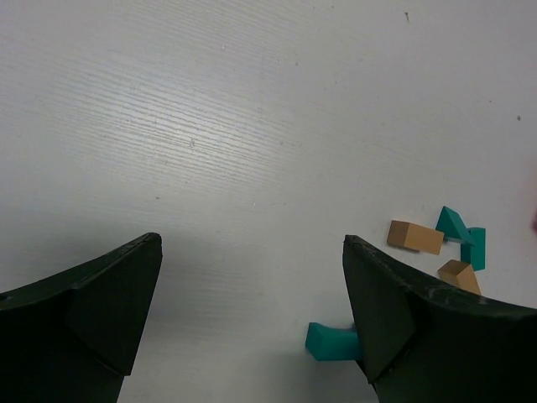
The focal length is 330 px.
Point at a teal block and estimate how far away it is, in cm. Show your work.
Location: (327, 343)
Edges: (334, 328), (334, 360)
Size in the image = 360 − 328 = 32 px
True size ≈ 2.8 cm
Distance from the camera = focal length × true size ÷ size in the image = 330 × 2.8 ÷ 32 = 28.9 cm
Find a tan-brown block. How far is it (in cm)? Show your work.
Location: (409, 235)
Edges: (389, 231), (442, 242)
Size in the image = √((442 − 389)² + (242 − 231)²) = 54 px
True size ≈ 5.6 cm
Distance from the camera = focal length × true size ÷ size in the image = 330 × 5.6 ÷ 54 = 34.2 cm
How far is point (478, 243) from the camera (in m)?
0.378
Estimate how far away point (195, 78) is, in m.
0.265
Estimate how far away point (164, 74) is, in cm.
25.6
